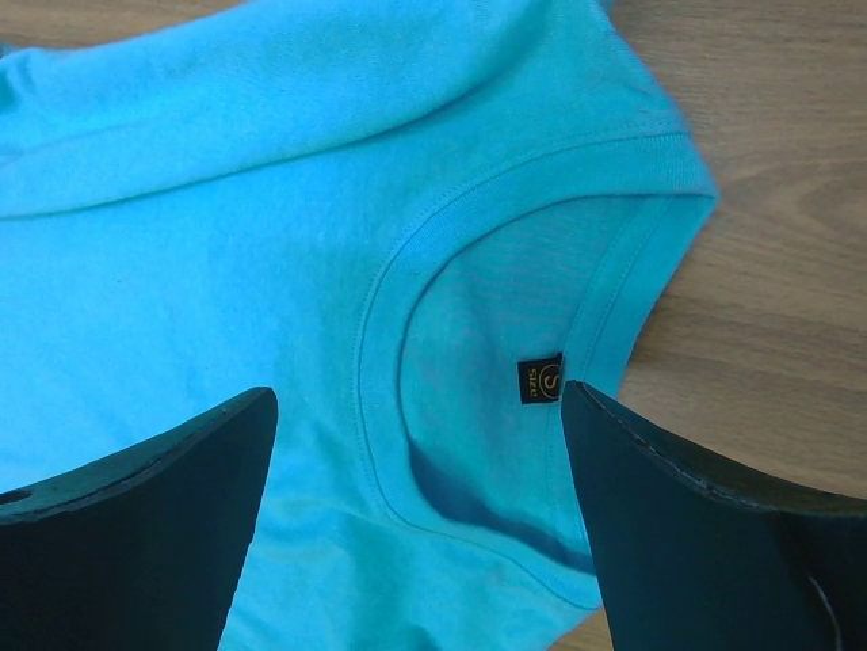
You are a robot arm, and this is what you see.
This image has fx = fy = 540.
- In 3D, how far are the fingertips from the small black label, in cm?
- 6.8 centimetres
- Please say distance from gripper finger tip until the t-shirt near 411,216. (Unit: cm)
- 7.9 centimetres
